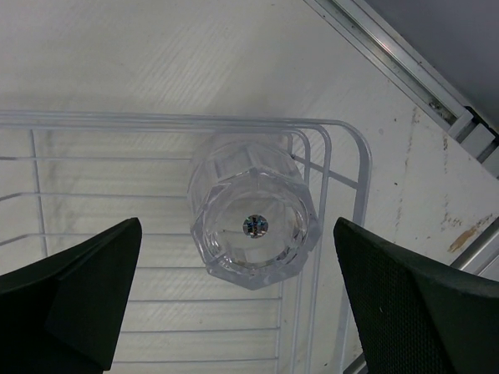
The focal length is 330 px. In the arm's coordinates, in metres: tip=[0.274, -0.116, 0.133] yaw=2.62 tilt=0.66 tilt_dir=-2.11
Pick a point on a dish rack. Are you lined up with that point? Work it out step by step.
Dish rack: pixel (52, 178)
Where the gripper would land if lowered straight down: (235, 207)
Gap right in the picture ≈ -0.149 m
Gap up in the picture ≈ -0.006 m, after correcting for the viewing angle (in raw pixels, the point is above the landing spot)
Picture right, in the arm's axes = (cos(yaw), sin(yaw)) = (cos(2.62), sin(2.62)) = (-0.867, 0.498)
Picture up, in the arm's axes = (-sin(yaw), cos(yaw)) = (-0.498, -0.867)
Move = gap right · picture right + gap up · picture up = -0.149 · (-0.867, 0.498) + (-0.006) · (-0.498, -0.867) = (0.132, -0.069) m
Target = tip + move = (0.274, -0.116) + (0.132, -0.069) = (0.406, -0.185) m
Distance to move = √(0.132² + (-0.069)²) = 0.149 m
Lined up (within 0.02 m)? 0.149 ≥ 0.02, so no
